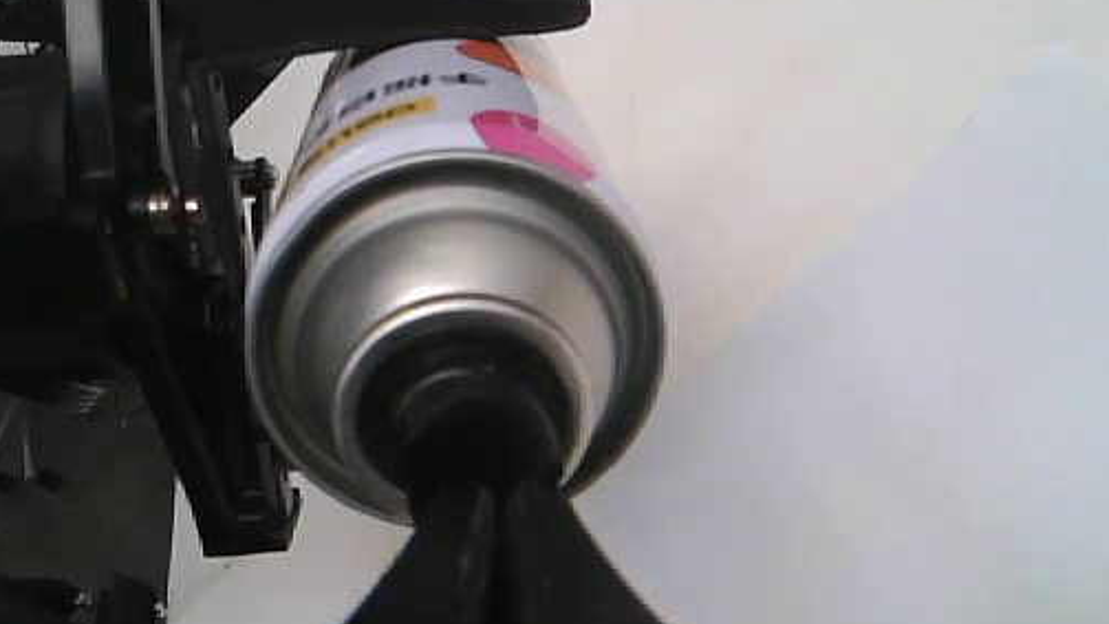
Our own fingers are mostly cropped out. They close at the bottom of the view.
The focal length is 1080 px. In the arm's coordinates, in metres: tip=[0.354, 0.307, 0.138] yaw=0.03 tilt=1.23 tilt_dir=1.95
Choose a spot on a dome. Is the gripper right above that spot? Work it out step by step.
Dome: at (442, 300)
Spot straight below the gripper: below the image
Error right in the image ≈ 0.006 m
Error up in the image ≈ 0.033 m
Image right, in the arm's axes = (cos(yaw), sin(yaw)) = (cos(0.03), sin(0.03)) = (1.000, 0.030)
Image up, in the arm's axes = (-sin(yaw), cos(yaw)) = (-0.030, 1.000)
Move = error right · image right + error up · image up = 0.006 · (1.000, 0.030) + 0.033 · (-0.030, 1.000) = (0.005, 0.033) m
New position = tip + move = (0.354, 0.307) + (0.005, 0.033) = (0.359, 0.340) m
Length of the move = √(0.005² + 0.033²) = 0.033 m
Lined up (within 0.02 m)? 0.033 ≥ 0.02, so no
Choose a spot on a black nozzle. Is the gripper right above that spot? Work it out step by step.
Black nozzle: at (466, 409)
Spot straight below the gripper: below the image
Error right in the image ≈ 0.007 m
Error up in the image ≈ 0.020 m
Image right, in the arm's axes = (cos(yaw), sin(yaw)) = (cos(0.03), sin(0.03)) = (1.000, 0.030)
Image up, in the arm's axes = (-sin(yaw), cos(yaw)) = (-0.030, 1.000)
Move = error right · image right + error up · image up = 0.007 · (1.000, 0.030) + 0.020 · (-0.030, 1.000) = (0.006, 0.020) m
New position = tip + move = (0.354, 0.307) + (0.006, 0.020) = (0.360, 0.327) m
Length of the move = √(0.006² + 0.020²) = 0.021 m
Lined up (within 0.02 m)? 0.021 ≥ 0.02, so no
